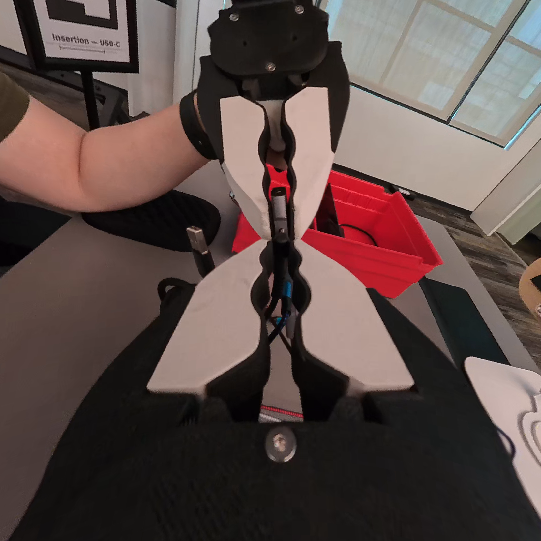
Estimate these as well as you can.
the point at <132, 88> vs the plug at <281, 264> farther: The point at <132, 88>
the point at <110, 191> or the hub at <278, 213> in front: The hub at <278, 213>
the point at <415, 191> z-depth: 10 ft
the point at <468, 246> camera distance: 8 ft
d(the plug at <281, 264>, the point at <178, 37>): 8 ft
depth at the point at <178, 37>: 6 ft
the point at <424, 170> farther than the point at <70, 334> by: 8 ft
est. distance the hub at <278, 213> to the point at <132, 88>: 9 ft
